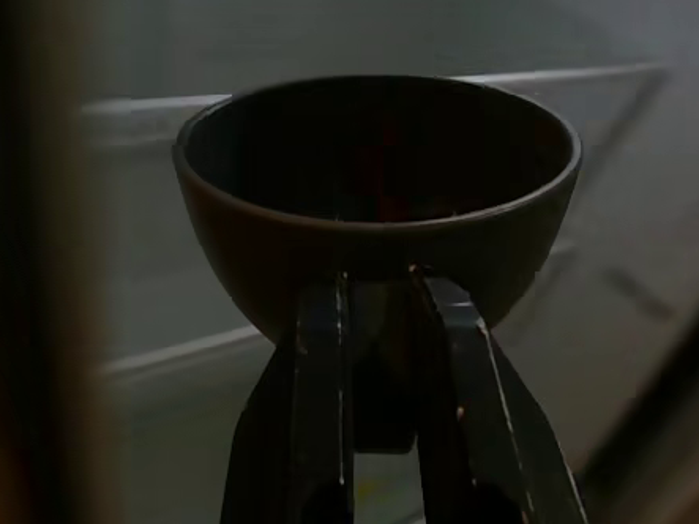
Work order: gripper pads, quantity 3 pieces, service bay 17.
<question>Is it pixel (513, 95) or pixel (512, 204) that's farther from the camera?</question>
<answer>Pixel (513, 95)</answer>
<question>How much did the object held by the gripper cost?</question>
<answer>I can't tell its price from the photo.</answer>
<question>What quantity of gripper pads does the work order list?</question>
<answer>The work order lists 3 pieces.</answer>
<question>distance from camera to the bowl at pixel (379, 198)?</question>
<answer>Approx. 19.0 cm</answer>
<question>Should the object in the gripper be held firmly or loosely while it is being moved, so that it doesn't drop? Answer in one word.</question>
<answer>Firmly</answer>
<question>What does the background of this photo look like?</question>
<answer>It is a dim, greyish background with a few pale, light-coloured edges running across it.</answer>
